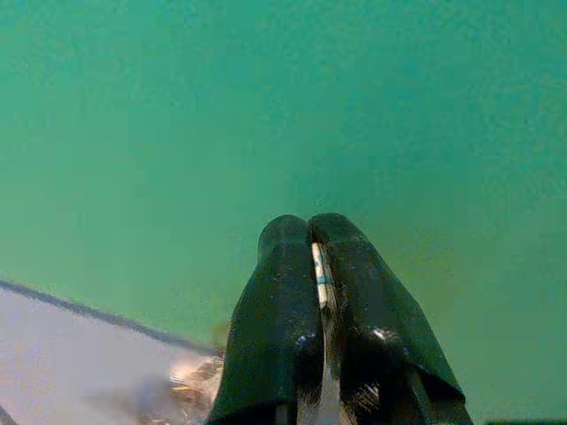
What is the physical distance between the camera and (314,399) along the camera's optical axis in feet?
0.207

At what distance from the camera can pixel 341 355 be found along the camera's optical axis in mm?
64

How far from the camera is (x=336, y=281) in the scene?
69 mm

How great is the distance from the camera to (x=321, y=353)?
0.062 metres

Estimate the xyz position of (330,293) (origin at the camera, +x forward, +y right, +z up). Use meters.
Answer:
(0.069, 0.009, -0.016)

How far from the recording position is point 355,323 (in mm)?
60

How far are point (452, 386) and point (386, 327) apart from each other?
0.045 feet

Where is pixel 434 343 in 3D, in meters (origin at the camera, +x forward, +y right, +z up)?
(0.062, 0.026, -0.023)

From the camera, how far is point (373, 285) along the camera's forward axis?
6.5cm

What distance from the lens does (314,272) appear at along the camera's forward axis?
0.237ft

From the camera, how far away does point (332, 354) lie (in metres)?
0.068

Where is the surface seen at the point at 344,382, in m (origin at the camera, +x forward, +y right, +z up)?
(0.064, 0.011, -0.031)

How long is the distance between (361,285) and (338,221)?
2.2 cm

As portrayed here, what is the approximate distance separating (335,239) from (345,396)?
3.0 centimetres

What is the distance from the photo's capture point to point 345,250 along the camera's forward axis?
0.073 metres
